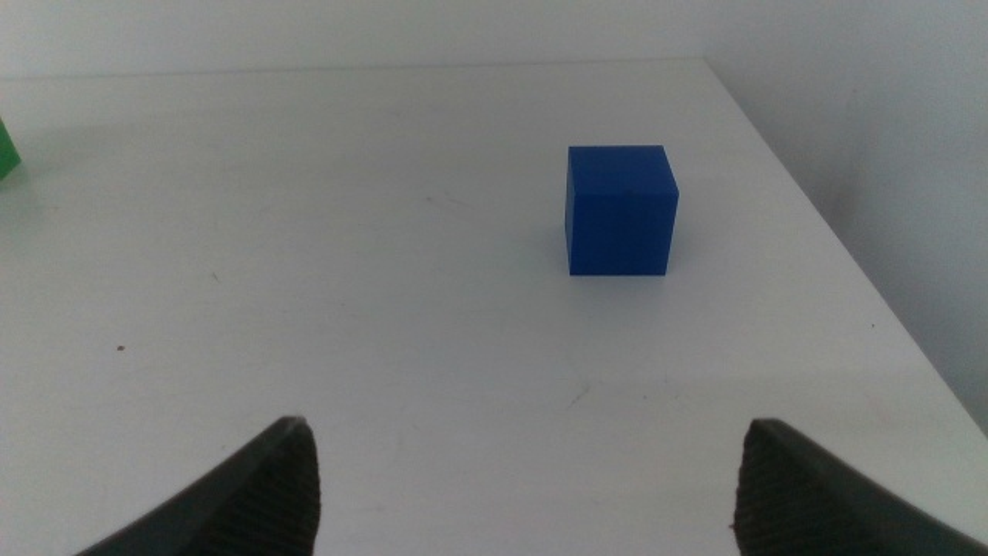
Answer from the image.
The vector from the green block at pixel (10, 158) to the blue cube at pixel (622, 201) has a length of 40.6 centimeters.
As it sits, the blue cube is 5.0 centimeters tall.
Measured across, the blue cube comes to 5.4 centimeters.
